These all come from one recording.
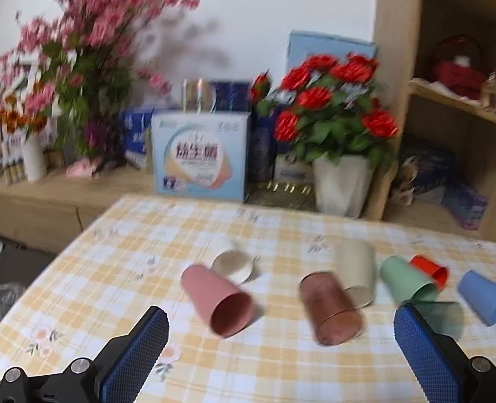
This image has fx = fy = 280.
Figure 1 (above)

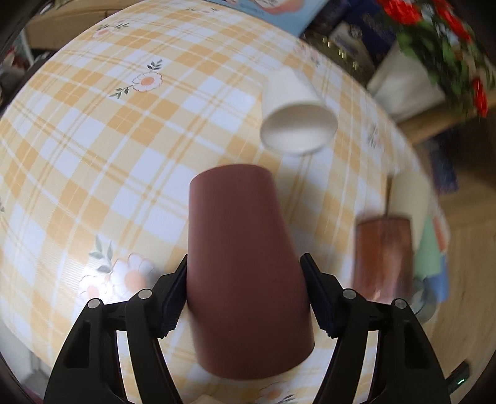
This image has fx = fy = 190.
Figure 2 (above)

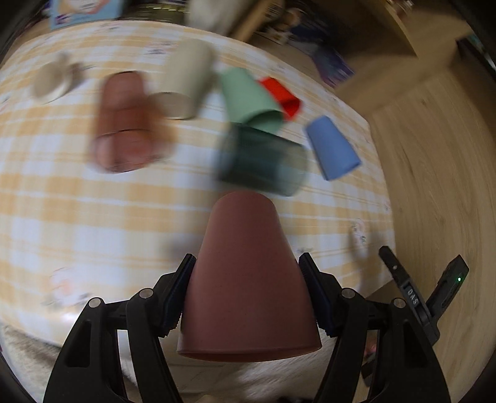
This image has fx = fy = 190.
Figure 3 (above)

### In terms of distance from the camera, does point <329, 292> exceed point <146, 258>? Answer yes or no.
No

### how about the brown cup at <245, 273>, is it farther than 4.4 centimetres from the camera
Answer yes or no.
Yes

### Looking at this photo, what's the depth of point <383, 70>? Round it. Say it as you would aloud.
Thirty-seven centimetres

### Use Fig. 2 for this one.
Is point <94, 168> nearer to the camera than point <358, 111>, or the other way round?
Point <94, 168>

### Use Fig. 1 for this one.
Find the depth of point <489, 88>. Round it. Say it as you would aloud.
Fifty-one centimetres

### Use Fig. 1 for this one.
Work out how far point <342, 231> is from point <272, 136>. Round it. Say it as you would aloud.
Thirty-nine centimetres

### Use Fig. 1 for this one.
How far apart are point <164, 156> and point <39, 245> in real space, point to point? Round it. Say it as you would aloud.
Seventy centimetres

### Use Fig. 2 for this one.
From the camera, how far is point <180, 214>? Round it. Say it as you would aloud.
Thirteen centimetres

